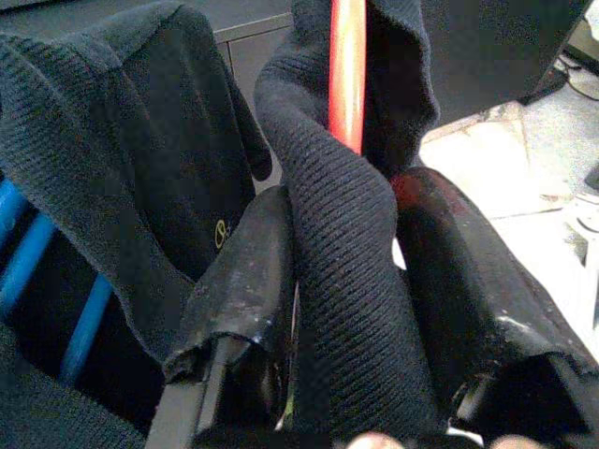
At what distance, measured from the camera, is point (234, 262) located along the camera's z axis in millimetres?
62

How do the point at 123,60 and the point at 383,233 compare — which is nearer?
the point at 383,233

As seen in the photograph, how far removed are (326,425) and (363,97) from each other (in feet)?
0.231

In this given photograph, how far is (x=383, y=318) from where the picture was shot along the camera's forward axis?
6.3cm

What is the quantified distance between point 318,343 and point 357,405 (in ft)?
0.038

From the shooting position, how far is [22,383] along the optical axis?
0.106m

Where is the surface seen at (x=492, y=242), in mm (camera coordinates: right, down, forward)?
(34, 4, 64)

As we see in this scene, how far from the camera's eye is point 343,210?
6.7cm

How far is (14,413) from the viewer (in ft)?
0.336

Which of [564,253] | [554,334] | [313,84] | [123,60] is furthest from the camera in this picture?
[564,253]

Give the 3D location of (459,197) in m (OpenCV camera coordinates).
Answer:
(0.033, -0.005, 0.075)

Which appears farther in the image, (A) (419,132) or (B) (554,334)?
(A) (419,132)

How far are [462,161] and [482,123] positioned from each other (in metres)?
0.189

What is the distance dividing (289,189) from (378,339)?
3.2 centimetres

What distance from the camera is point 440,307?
62 mm

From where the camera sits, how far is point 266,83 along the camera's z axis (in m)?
0.102

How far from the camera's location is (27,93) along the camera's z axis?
9.6cm
